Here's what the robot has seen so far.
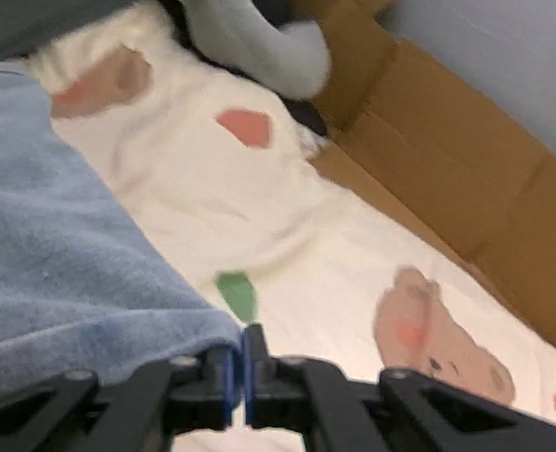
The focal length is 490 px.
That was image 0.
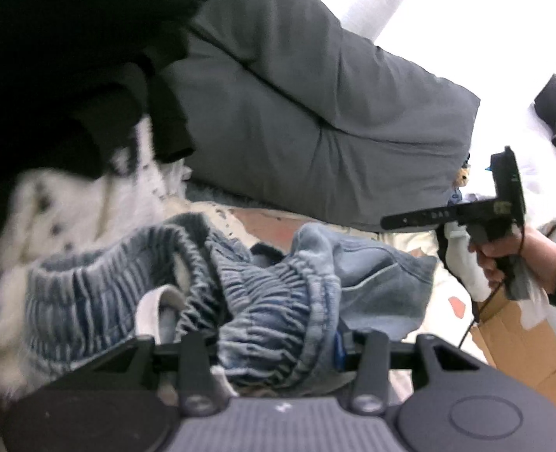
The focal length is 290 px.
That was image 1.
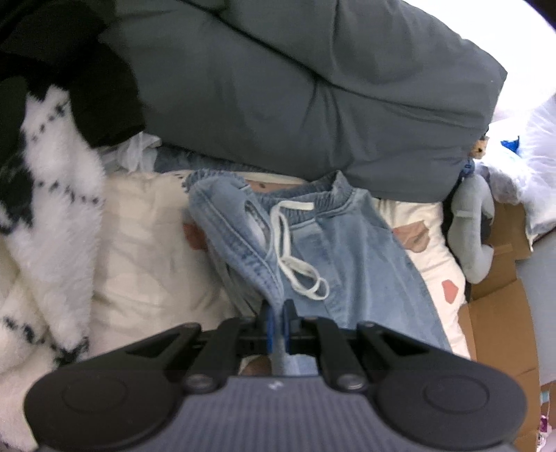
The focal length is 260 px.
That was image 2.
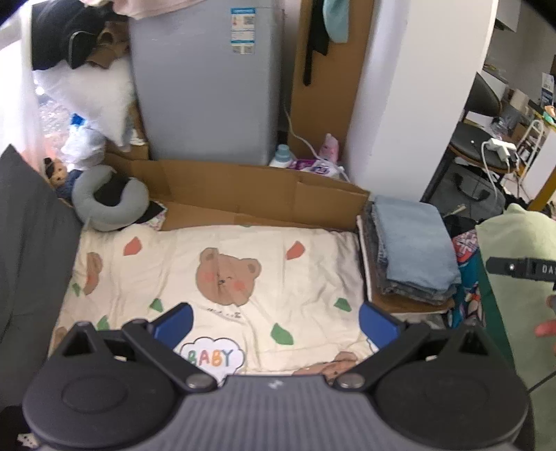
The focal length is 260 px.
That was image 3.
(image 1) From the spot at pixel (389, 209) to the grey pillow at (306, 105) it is 30 cm.
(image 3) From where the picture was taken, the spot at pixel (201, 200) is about 97 cm away.
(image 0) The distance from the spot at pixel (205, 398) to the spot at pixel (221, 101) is 45 cm.
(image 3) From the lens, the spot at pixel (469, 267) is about 61 cm away.
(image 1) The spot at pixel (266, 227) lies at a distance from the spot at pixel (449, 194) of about 52 cm.
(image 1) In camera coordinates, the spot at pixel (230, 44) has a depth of 37 cm.
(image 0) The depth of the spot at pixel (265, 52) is 54 cm.
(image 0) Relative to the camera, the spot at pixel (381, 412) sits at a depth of 8 cm.
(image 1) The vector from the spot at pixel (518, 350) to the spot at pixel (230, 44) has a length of 97 cm.
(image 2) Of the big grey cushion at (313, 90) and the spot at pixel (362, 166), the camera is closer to the big grey cushion at (313, 90).
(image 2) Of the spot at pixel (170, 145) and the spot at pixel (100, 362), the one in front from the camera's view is the spot at pixel (100, 362).
